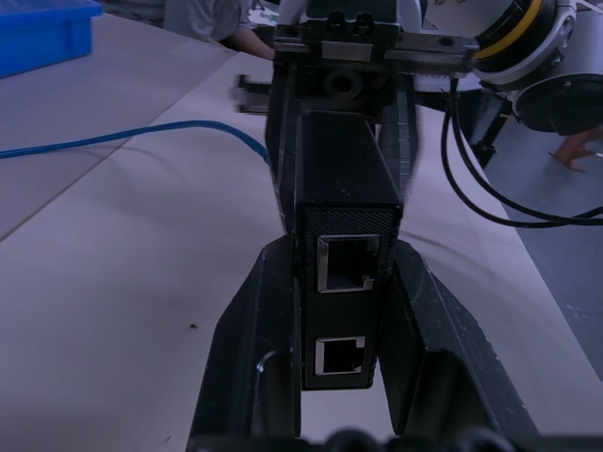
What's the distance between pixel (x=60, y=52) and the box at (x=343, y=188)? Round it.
Roughly 49 centimeters.
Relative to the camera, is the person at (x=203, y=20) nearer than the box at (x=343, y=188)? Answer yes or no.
No.
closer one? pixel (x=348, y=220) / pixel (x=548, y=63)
Pixel (x=348, y=220).
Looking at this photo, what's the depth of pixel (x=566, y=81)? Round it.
Roughly 23 centimeters.
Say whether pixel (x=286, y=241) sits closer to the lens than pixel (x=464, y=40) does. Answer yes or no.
Yes.
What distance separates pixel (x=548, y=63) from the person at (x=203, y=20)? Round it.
Roughly 104 centimeters.
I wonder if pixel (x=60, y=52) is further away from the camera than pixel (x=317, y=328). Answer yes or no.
Yes.
